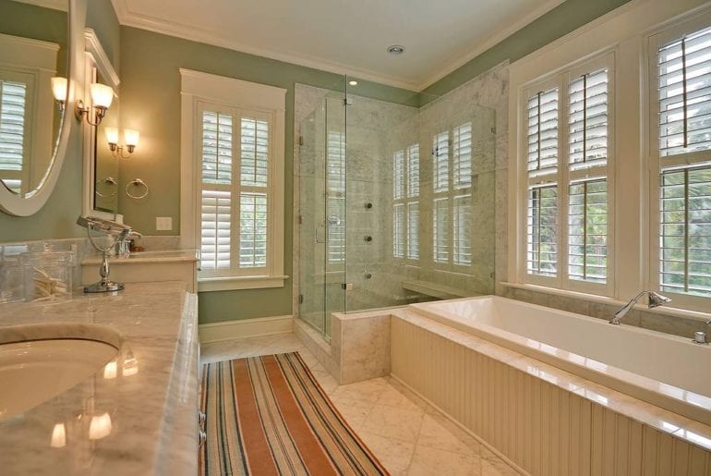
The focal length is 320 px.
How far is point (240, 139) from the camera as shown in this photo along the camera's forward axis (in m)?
3.10

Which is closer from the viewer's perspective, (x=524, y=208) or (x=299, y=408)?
(x=299, y=408)

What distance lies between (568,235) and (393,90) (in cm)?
240

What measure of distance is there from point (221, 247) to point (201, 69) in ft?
5.44

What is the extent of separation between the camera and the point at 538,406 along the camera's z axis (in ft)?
4.34

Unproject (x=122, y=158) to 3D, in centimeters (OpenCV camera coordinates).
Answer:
(-199, -68, 274)

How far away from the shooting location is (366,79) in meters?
3.61

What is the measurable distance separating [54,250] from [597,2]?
3.42 m

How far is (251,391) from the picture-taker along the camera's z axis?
2100 mm

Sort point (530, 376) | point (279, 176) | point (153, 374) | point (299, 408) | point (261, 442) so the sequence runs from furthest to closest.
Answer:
point (279, 176) → point (299, 408) → point (261, 442) → point (530, 376) → point (153, 374)

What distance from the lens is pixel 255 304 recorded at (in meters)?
3.20

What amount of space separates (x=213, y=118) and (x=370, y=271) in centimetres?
204

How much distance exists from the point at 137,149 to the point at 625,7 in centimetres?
368

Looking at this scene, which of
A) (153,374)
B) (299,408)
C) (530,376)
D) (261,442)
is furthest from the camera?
(299,408)

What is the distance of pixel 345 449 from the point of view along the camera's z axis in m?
1.55

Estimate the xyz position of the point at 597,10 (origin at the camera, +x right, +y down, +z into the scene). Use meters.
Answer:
(1.60, -1.50, 2.13)

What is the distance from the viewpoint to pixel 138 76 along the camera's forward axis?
278cm

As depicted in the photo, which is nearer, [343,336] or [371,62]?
[343,336]

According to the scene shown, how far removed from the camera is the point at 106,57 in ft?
7.34

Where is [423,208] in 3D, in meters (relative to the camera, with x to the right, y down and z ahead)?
(0.69, -0.30, 3.28)

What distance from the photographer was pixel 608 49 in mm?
2047

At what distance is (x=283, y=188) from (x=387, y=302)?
156cm

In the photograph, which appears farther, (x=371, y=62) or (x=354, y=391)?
(x=371, y=62)
